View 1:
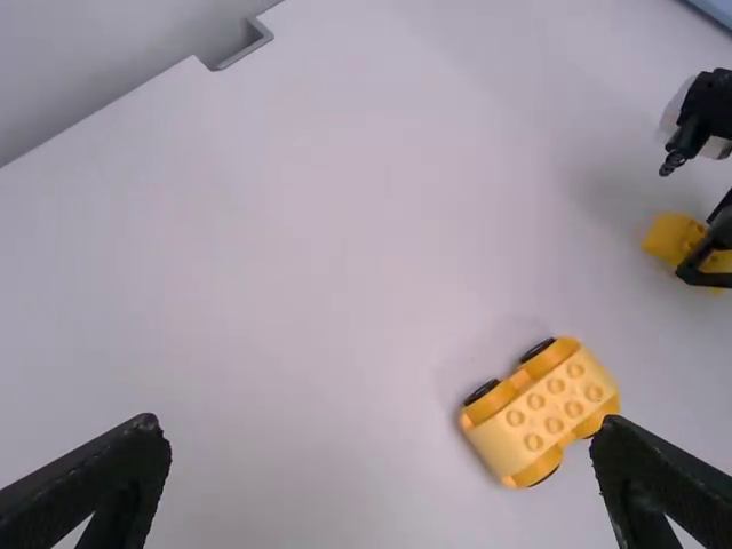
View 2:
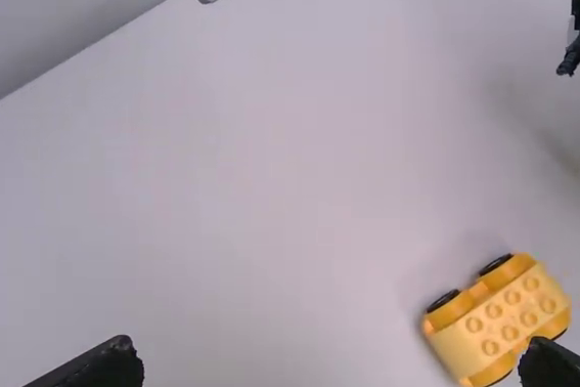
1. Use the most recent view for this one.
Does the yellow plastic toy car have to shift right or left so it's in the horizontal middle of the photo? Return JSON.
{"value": "left"}
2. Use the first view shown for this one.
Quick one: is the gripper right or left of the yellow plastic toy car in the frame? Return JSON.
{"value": "left"}
